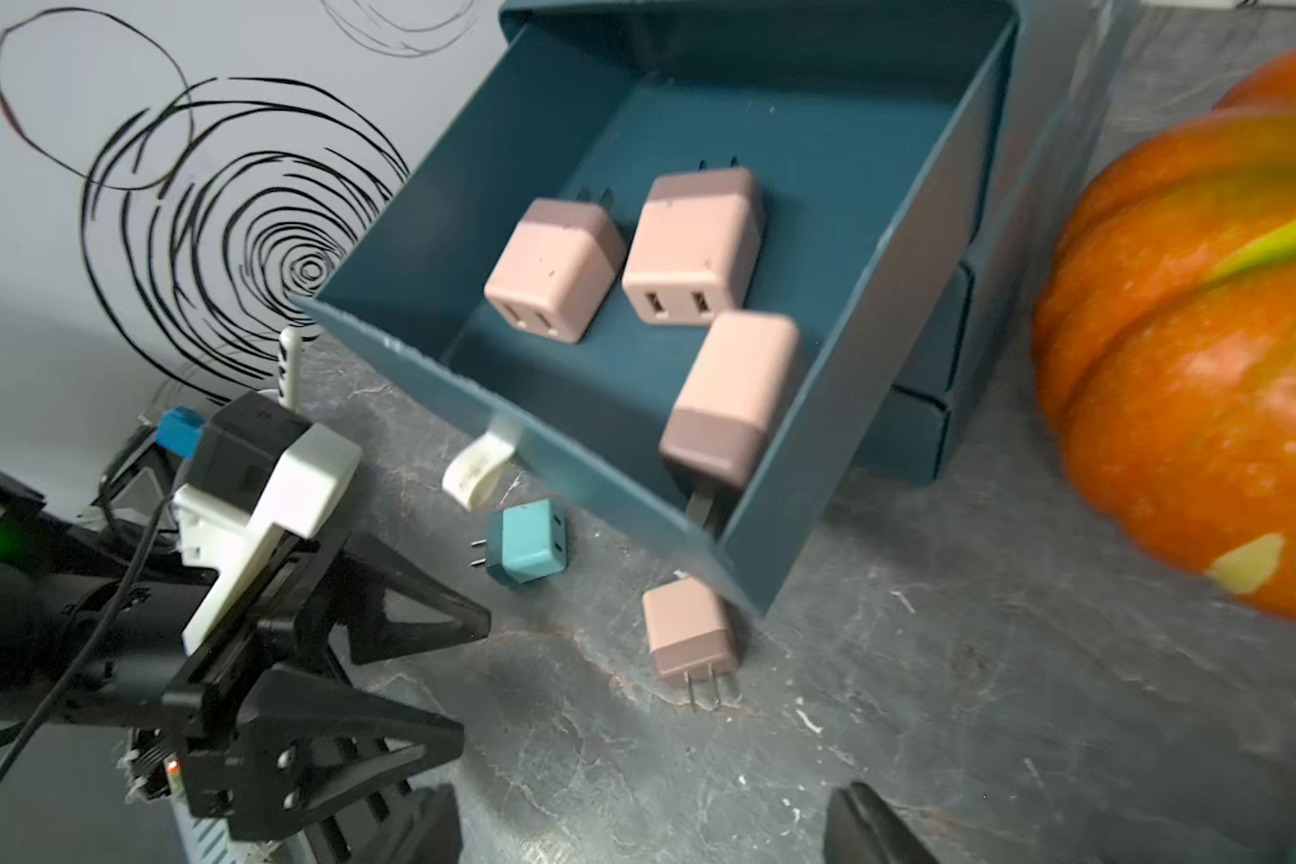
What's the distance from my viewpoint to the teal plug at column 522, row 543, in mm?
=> 353 millimetres
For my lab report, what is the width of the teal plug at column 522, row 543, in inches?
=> 2.0 inches
